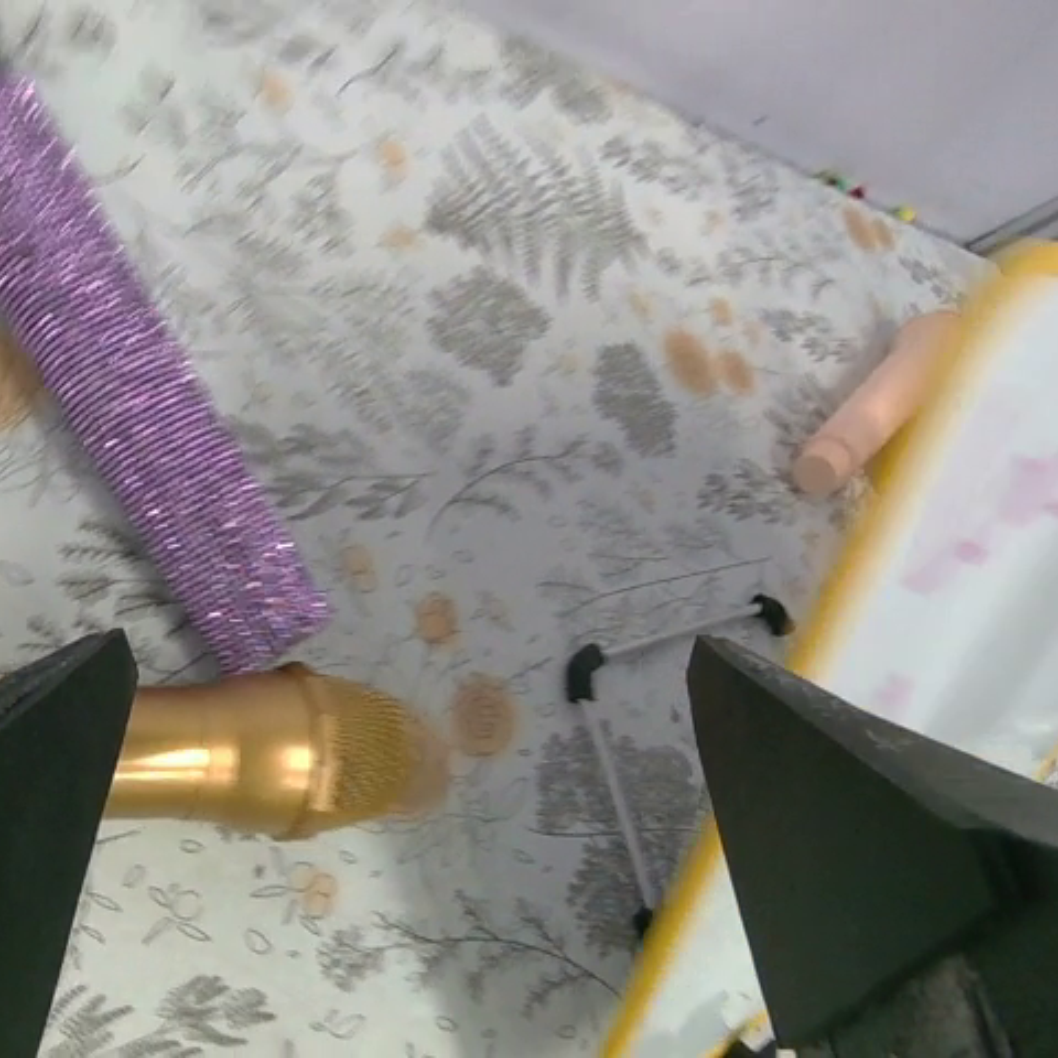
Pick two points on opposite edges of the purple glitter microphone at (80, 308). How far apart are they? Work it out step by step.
True span: about 3.8 cm
Edges: (22, 347), (135, 274)
Span in pixels = sqrt((135 - 22)^2 + (347 - 274)^2) = 135 px
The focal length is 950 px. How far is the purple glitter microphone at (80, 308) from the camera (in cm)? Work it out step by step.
Depth = focal length * true span / span in pixels = 950 * 3.8 / 135 = 26.7 cm
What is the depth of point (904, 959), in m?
0.08
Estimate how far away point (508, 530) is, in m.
0.39
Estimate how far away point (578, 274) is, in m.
0.47
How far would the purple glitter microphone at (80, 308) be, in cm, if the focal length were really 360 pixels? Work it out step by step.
Depth = focal length * true span / span in pixels = 360 * 3.8 / 135 = 10.1 cm
